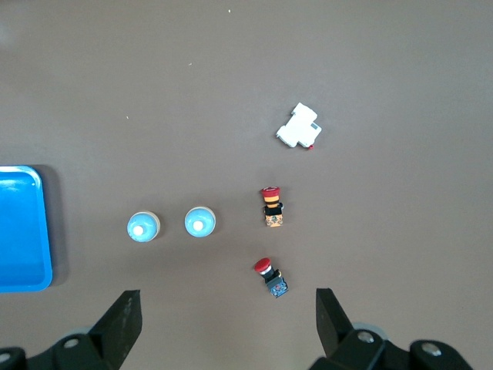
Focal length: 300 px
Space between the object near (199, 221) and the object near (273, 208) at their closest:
3.9 inches
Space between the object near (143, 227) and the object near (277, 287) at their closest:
8.2 inches
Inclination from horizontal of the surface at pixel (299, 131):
1 deg
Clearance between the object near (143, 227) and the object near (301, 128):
11.4 inches
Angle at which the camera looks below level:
84 deg
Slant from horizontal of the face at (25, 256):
1 deg
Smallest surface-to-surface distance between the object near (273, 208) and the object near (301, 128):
3.3 inches
